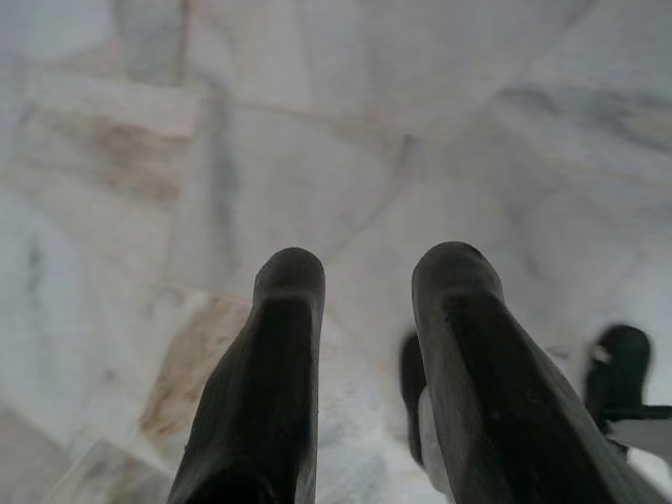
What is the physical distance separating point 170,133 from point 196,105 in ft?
0.208

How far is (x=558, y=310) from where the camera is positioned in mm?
594

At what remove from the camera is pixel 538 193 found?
0.602 m

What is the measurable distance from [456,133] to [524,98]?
107 millimetres

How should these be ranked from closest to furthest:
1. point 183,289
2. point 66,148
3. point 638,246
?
point 638,246, point 183,289, point 66,148

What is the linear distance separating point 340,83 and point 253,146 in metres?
0.163

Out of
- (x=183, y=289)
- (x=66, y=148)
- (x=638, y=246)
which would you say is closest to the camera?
(x=638, y=246)

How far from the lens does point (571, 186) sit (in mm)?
596

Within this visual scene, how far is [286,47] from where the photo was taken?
26.09 inches

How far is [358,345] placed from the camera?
0.637m

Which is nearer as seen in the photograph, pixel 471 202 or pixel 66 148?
pixel 471 202

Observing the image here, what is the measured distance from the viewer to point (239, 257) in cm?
66.7

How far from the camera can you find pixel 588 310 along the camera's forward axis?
0.589 meters

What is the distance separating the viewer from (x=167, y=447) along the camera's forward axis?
68.4 centimetres

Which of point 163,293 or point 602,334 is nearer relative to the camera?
point 602,334

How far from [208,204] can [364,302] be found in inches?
11.35

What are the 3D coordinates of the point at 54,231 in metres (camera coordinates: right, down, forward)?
(-0.498, -0.037, 0.748)

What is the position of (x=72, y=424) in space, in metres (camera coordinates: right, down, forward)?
(-0.442, 0.285, 0.711)

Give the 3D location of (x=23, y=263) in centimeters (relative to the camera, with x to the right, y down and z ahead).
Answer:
(-55.5, 1.8, 75.3)

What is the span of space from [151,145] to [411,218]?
43.9cm

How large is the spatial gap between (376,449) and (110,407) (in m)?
0.434

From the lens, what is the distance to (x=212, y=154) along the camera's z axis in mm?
677

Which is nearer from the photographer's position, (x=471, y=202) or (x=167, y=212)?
(x=471, y=202)
